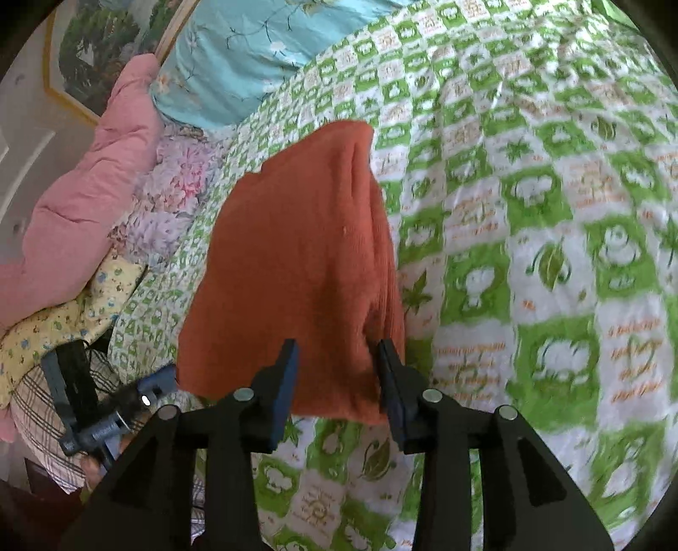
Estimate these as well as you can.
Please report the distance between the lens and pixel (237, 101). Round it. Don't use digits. fifty centimetres
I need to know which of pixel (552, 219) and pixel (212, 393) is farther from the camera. pixel (212, 393)
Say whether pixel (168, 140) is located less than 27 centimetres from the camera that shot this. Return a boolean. false
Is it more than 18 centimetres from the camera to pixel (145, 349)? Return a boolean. true
